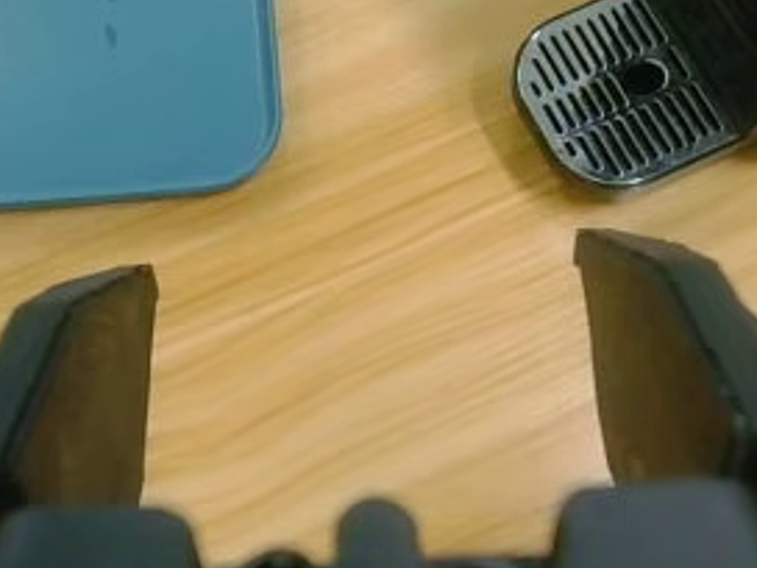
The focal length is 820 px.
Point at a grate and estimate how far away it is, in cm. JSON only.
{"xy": [622, 107], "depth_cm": 34.3}
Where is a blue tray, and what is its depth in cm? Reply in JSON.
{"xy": [82, 37], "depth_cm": 37.2}
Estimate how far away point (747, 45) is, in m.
0.312
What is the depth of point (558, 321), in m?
0.342
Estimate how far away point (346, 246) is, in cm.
35.0
